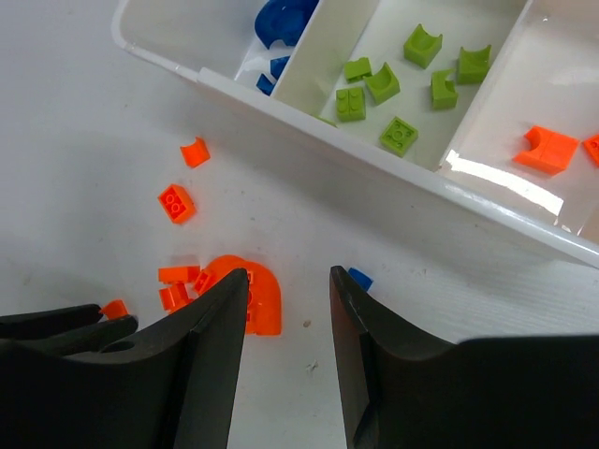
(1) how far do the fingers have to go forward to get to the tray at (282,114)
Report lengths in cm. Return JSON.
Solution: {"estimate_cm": 4.8}
